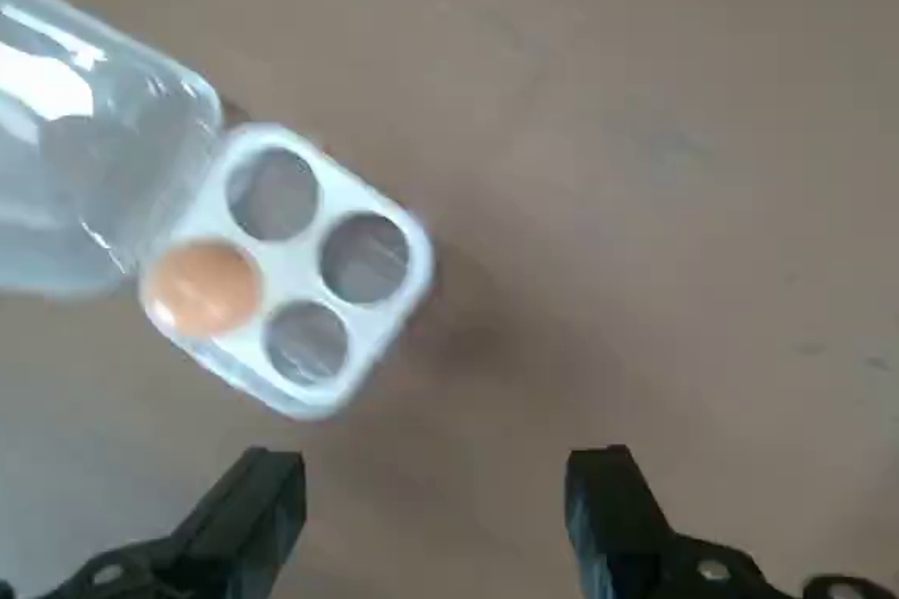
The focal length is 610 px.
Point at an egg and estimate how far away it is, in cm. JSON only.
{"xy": [201, 288], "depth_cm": 23.3}
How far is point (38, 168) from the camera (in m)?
0.23
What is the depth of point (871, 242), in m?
0.28
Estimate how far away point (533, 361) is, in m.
0.29
